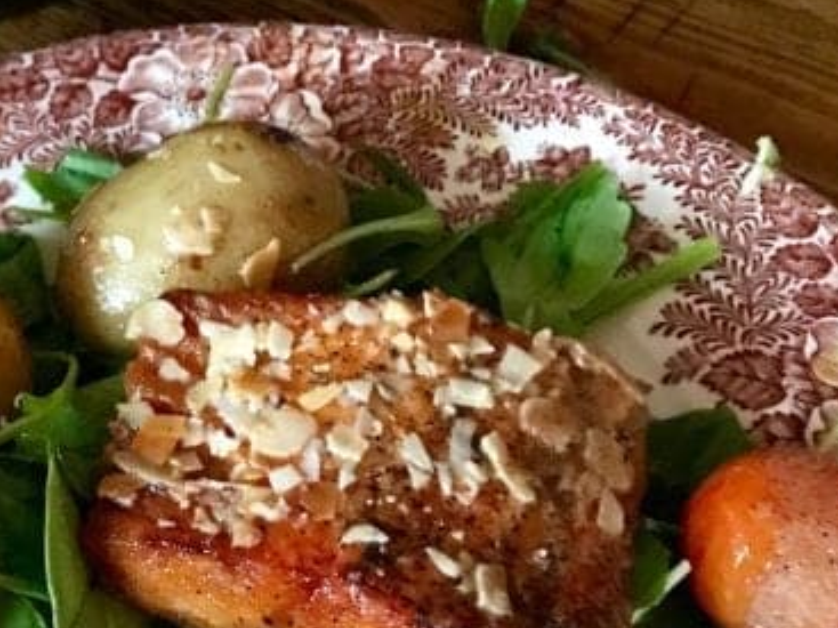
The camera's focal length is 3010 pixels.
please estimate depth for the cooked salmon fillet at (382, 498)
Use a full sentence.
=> Relative to the camera, the cooked salmon fillet at (382, 498) sits at a depth of 43.6 cm.
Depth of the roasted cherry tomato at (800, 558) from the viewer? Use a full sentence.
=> The camera depth at the roasted cherry tomato at (800, 558) is 42.9 cm.
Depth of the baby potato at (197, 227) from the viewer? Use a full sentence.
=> Along the camera's viewing axis, the baby potato at (197, 227) is 46.7 cm out.
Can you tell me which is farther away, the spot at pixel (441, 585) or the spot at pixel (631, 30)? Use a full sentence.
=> As for the spot at pixel (441, 585) and the spot at pixel (631, 30), the farther away is the spot at pixel (631, 30).
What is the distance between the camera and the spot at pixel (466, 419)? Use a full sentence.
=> The distance from the camera to the spot at pixel (466, 419) comes out to 44.0 cm.
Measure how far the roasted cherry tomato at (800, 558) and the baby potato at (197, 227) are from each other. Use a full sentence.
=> A straight line from the roasted cherry tomato at (800, 558) to the baby potato at (197, 227) would be 10.4 cm long.
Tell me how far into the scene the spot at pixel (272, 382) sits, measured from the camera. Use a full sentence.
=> The distance between the lens and the spot at pixel (272, 382) is 44.4 cm.
